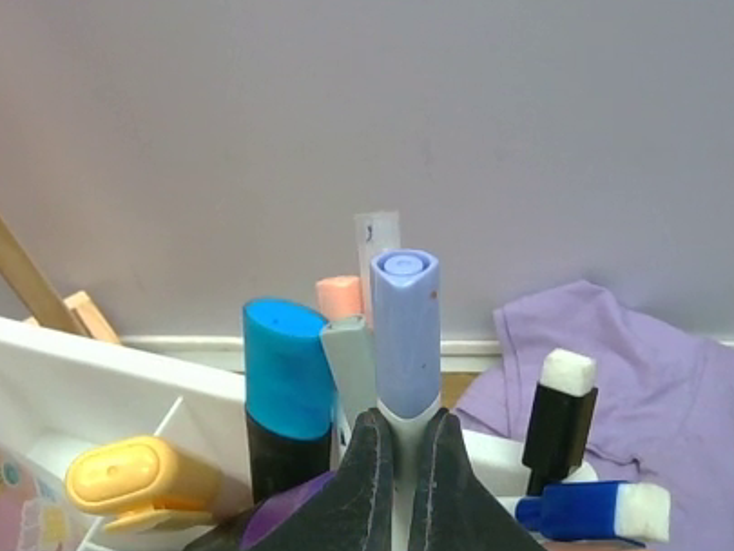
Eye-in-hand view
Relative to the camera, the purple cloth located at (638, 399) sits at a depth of 45.6cm.
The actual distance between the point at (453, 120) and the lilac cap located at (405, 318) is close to 34.0cm.
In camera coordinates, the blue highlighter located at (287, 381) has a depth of 18.4cm.
